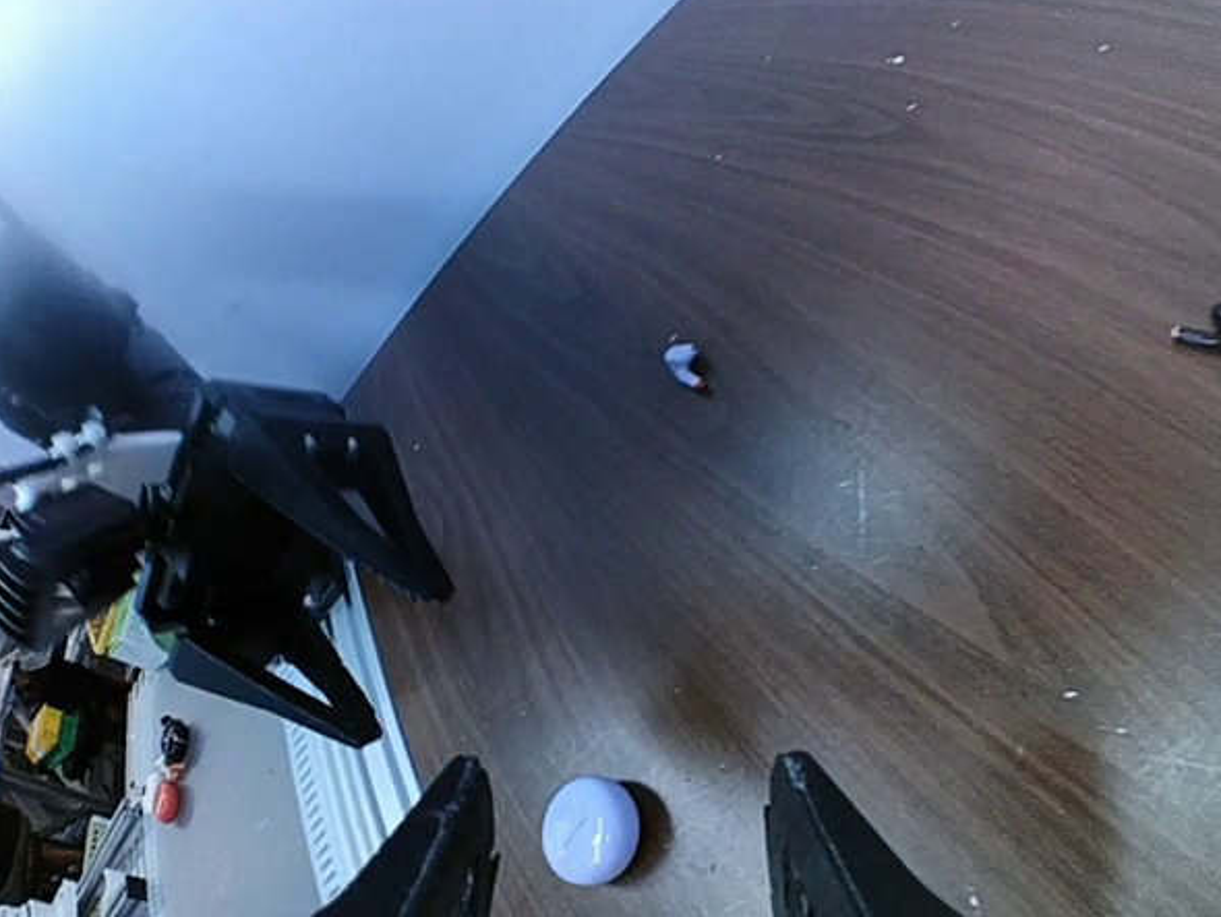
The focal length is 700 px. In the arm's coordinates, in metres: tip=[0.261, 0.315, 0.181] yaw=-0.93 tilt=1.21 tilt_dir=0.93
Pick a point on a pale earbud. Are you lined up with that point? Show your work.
Pale earbud: pixel (683, 361)
Where the gripper would land if it went straight down: (937, 824)
Error right in the image ≈ -0.073 m
Error up in the image ≈ 0.244 m
Image right, in the arm's axes = (cos(yaw), sin(yaw)) = (cos(-0.93), sin(-0.93)) = (0.598, -0.802)
Image up, in the arm's axes = (-sin(yaw), cos(yaw)) = (0.802, 0.598)
Move = error right · image right + error up · image up = -0.073 · (0.598, -0.802) + 0.244 · (0.802, 0.598) = (0.152, 0.204) m
Target = tip + move = (0.261, 0.315) + (0.152, 0.204) = (0.413, 0.519) m
Distance to move = √(0.152² + 0.204²) = 0.254 m
Lined up (within 0.02 m)? 0.254 ≥ 0.02, so no
